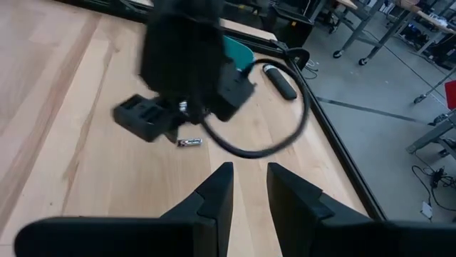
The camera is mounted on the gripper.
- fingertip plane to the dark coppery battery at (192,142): 26.7 cm
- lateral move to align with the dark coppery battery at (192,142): 7.4 cm to the left
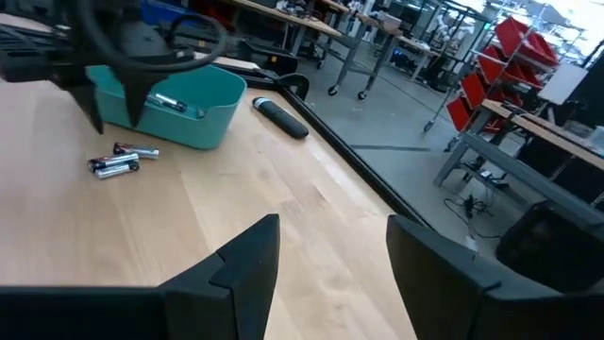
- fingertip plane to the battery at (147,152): 26.2 cm
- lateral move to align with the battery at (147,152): 20.3 cm to the left
